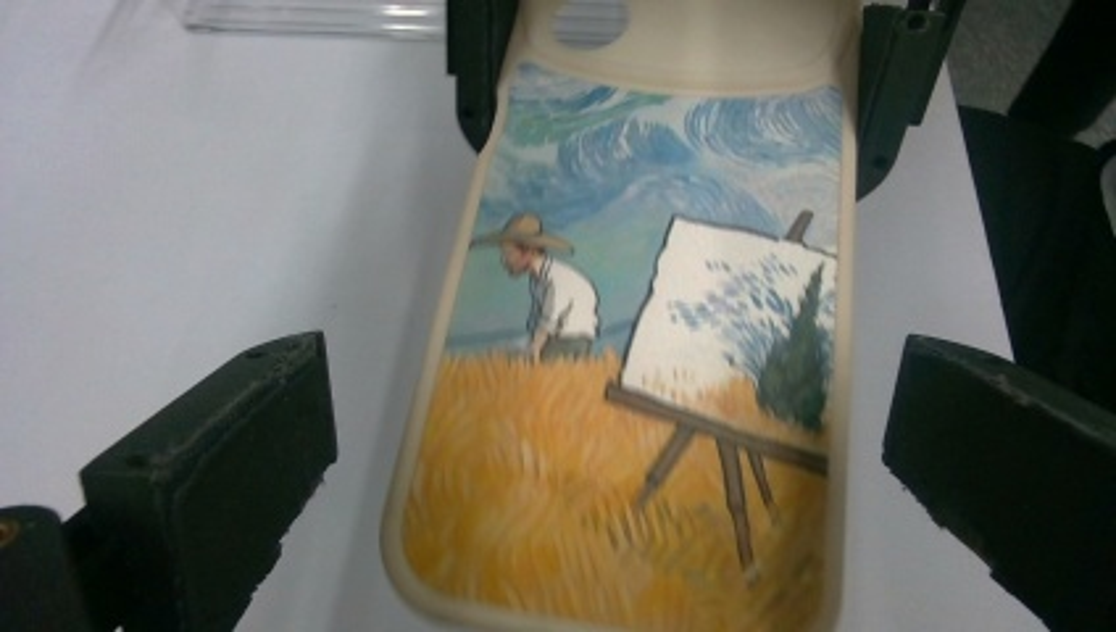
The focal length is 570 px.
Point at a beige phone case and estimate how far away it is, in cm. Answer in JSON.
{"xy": [617, 499], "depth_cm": 9.8}
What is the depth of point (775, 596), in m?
0.095
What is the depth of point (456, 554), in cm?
9.6
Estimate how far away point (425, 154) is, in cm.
25.3
